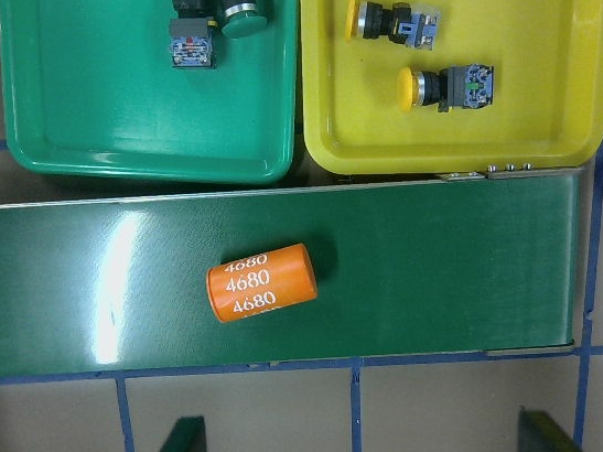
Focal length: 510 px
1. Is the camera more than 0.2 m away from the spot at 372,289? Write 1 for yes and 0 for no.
1
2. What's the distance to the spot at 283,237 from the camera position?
43.0 cm, roughly.
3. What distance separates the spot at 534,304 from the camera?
About 43.4 cm.
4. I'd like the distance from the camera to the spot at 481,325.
Approximately 43.9 cm.
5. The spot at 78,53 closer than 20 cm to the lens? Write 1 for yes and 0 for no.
0
